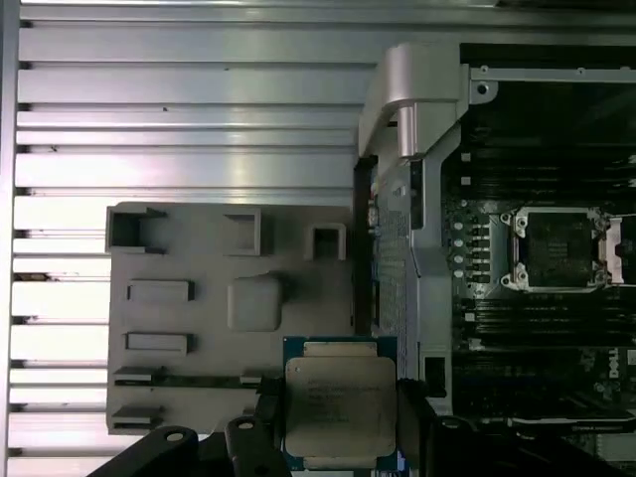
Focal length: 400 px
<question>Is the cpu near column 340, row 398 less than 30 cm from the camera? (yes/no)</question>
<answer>Yes</answer>
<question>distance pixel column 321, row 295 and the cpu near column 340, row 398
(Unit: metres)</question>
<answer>0.205 m</answer>
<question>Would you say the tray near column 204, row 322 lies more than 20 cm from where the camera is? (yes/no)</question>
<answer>Yes</answer>
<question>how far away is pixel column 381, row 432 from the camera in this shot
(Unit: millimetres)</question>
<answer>151 mm</answer>
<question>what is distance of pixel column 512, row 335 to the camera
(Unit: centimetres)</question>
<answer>34.2 cm</answer>
